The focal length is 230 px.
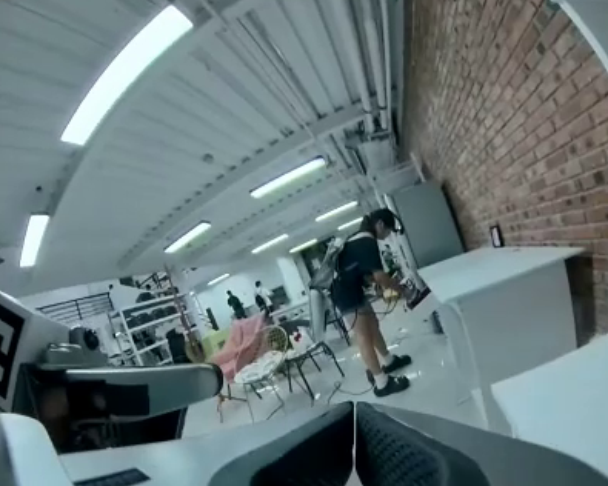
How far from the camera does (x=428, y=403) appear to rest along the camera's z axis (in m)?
1.02

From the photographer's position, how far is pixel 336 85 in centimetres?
241.1

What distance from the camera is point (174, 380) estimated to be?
0.13m

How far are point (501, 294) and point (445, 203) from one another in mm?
1607

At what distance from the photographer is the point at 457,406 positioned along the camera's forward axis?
0.87 m

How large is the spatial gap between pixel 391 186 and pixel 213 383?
3.04 metres

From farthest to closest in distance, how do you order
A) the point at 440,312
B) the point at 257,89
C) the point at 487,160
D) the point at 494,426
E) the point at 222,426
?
the point at 257,89 > the point at 222,426 > the point at 440,312 > the point at 487,160 > the point at 494,426

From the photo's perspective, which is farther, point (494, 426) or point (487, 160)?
point (487, 160)

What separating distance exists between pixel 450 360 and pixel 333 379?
112.7 centimetres

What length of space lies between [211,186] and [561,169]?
3.77 metres

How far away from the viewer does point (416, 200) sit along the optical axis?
2072mm

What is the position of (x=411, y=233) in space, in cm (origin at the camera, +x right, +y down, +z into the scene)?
(101.5, -12.3, 207.8)

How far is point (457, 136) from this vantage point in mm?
1358

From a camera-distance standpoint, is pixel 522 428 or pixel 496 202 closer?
pixel 522 428

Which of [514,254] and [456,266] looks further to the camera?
[456,266]

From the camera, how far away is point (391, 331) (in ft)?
8.32

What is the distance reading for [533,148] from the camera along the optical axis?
66.6cm

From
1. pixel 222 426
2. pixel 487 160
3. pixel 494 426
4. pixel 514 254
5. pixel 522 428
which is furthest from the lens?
pixel 222 426

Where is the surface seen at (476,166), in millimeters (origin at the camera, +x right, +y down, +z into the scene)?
(1078, -552, 1255)

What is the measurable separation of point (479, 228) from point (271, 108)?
2401 mm

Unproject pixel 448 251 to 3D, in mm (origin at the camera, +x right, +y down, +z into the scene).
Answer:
(1354, 37, 1931)

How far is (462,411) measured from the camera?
0.82m

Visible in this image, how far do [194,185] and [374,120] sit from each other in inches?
100.74
